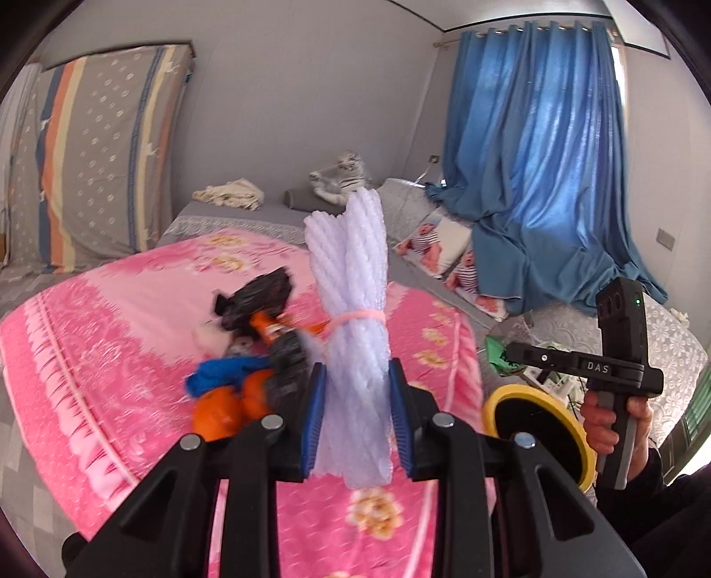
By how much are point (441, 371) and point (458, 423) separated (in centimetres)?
33.2

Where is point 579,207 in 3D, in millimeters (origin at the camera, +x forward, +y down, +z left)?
(1041, -512, -1206)

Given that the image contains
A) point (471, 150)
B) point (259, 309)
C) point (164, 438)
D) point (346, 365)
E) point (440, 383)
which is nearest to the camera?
point (346, 365)

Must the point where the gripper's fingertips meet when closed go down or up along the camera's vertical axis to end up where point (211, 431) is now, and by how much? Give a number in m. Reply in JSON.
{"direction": "down", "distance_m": 0.075}

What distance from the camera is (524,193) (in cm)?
128.1

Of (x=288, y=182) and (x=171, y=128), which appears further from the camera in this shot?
(x=288, y=182)

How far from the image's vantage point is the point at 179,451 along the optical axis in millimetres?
58

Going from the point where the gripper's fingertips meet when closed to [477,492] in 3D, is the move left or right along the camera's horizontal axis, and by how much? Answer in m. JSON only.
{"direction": "right", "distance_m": 0.029}

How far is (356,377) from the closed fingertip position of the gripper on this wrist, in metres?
0.026

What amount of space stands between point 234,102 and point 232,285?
2143mm

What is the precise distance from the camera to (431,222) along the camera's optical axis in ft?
5.218

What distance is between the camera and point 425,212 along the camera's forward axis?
1857 millimetres

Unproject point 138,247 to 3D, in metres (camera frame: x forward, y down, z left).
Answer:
(1.459, -0.392, 1.544)

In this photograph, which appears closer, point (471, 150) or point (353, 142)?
point (471, 150)

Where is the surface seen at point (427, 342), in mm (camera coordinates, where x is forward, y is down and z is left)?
(449, 67, -121)

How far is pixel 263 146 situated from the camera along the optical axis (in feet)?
6.465

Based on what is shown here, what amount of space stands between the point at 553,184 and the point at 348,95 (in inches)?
76.17

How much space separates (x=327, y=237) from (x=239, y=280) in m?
0.419

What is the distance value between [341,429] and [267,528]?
2.57 inches

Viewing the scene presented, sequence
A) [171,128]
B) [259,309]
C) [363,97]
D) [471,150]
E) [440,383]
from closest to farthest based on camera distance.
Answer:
[259,309], [440,383], [171,128], [471,150], [363,97]

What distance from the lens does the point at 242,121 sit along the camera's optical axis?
1769mm

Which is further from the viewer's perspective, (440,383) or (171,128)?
(171,128)

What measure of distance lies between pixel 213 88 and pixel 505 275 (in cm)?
248.9

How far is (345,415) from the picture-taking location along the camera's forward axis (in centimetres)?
10.5

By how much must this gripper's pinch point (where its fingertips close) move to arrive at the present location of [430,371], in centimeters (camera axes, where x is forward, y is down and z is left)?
(24.8, 6.4, -10.8)

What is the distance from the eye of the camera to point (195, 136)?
165.2cm

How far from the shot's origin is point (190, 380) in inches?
9.51
